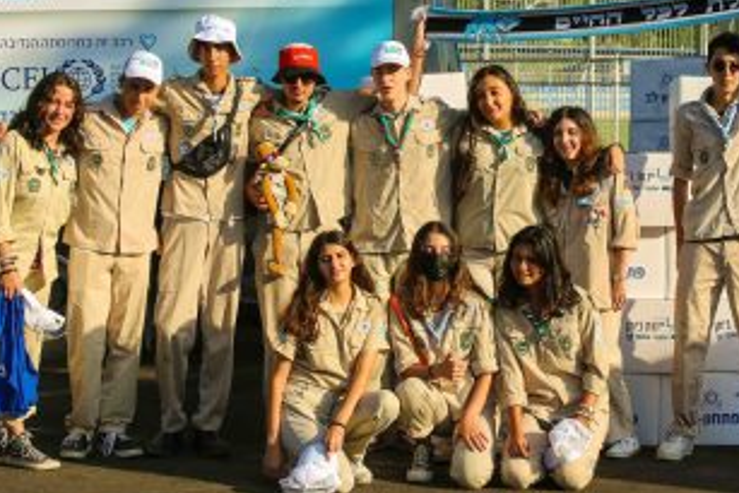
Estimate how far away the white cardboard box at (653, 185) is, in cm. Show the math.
Edge pixels: (649, 151), (651, 227)
True size ~ 35.9 cm
Size in the image = sqrt((651 - 649)**2 + (227 - 151)**2) = 76 px
Focal length ~ 1730 px
Distance = focal length * true size / size in the image = 1730 * 35.9 / 76 = 817.2 cm
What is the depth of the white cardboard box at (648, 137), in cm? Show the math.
Edge pixels: (629, 135), (670, 135)
True size ~ 22.0 cm
Size in the image = 670 - 629 = 41 px
Distance = focal length * true size / size in the image = 1730 * 22.0 / 41 = 928.3 cm
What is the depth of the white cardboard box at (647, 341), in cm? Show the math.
Edge pixels: (648, 299), (648, 373)
True size ~ 34.7 cm
Size in the image = 373 - 299 = 74 px
Distance = focal length * true size / size in the image = 1730 * 34.7 / 74 = 811.2 cm
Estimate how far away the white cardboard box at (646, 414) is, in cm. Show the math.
Edge pixels: (648, 373), (652, 446)
True size ~ 34.0 cm
Size in the image = sqrt((652 - 648)**2 + (446 - 373)**2) = 73 px
Distance = focal length * true size / size in the image = 1730 * 34.0 / 73 = 805.8 cm
